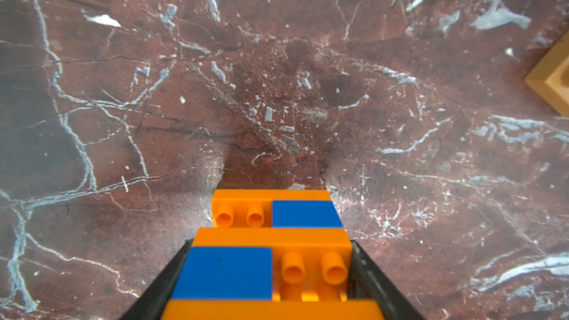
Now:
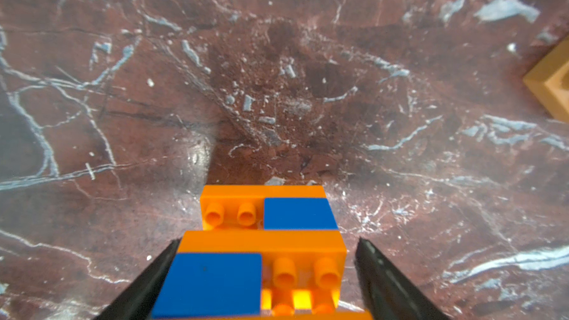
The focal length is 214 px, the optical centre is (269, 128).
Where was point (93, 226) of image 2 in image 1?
[124, 238]
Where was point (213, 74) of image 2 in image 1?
[237, 89]
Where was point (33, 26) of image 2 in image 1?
[85, 57]
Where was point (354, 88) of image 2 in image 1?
[366, 96]
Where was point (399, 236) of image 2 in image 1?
[421, 241]
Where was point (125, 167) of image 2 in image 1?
[156, 179]
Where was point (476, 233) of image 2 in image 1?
[500, 235]
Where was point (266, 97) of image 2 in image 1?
[285, 108]
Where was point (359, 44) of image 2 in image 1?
[367, 56]
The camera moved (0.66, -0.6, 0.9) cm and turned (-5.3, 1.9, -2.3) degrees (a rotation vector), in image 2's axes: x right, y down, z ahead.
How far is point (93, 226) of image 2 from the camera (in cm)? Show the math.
Match in image 1: (124, 238)
Lens distortion: small, but non-square pixels can throw off triangulation
Estimated depth ≈ 12.4 cm
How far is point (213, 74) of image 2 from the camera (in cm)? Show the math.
Match in image 1: (237, 89)
Lens distortion: small
Without the rotation = (237, 89) rotated by (5.3, -1.9, 2.3) degrees = (231, 66)
Disparity in x = 231 - 213 = 18 px
Pixels from centre = 231 - 269 = -38 px
Depth = (focal length × move right - pixels from centre × move ahead) / disparity = (214 × 0.66 - (-38) × 0.9) / 18 = (141.24 - (-34.2)) / 18 = 175.44 / 18 = 9.7 cm
